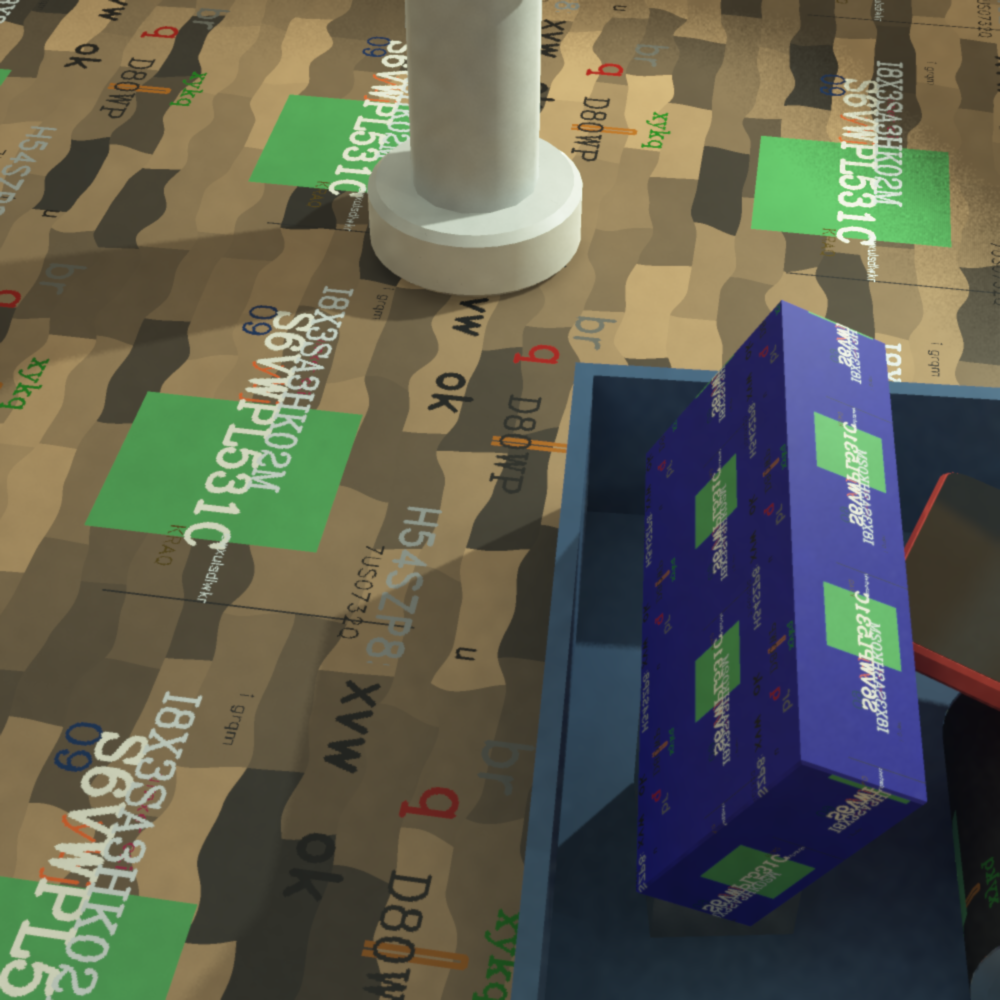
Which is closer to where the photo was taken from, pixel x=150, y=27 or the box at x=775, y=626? the box at x=775, y=626
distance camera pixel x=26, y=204 91.2 centimeters
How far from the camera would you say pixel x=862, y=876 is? 61.4 centimeters
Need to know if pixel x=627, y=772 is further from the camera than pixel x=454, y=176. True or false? false
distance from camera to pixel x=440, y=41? 78.8 centimeters
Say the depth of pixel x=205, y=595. 71.4 centimeters
